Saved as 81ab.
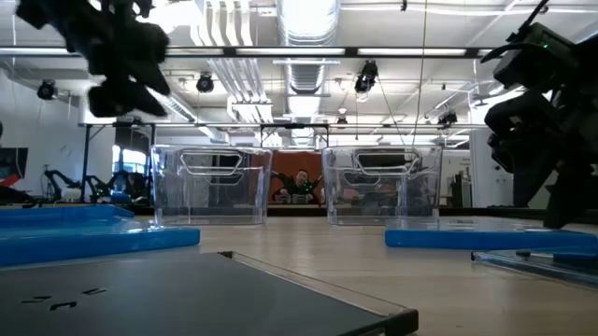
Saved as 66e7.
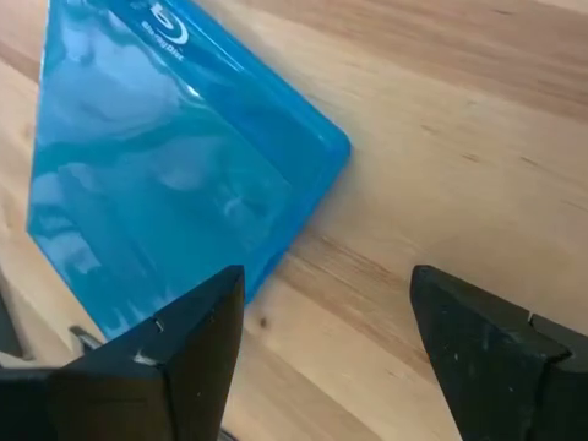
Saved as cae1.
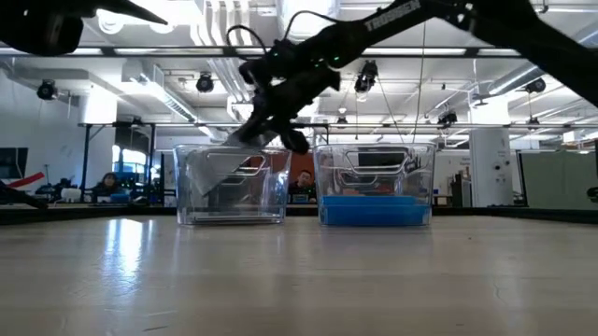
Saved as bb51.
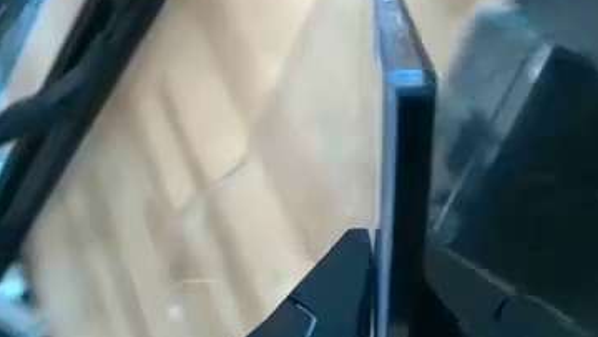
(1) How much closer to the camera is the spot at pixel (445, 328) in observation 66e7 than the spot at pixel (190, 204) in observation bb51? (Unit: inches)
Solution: 12.3 inches
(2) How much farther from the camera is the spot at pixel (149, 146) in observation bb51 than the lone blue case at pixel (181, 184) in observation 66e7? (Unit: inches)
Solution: 12.1 inches
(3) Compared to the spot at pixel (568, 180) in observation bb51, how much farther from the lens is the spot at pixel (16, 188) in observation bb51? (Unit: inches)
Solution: around 15.5 inches
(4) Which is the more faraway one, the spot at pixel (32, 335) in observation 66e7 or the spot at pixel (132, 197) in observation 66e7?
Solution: the spot at pixel (32, 335) in observation 66e7
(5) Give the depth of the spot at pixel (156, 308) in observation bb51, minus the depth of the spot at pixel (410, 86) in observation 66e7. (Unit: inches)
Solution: 13.0 inches
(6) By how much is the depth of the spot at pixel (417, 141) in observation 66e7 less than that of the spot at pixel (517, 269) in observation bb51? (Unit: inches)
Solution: 4.7 inches
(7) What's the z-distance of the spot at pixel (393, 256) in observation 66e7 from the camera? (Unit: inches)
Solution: around 4.5 inches
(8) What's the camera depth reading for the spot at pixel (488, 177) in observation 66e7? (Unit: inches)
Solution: around 3.7 inches
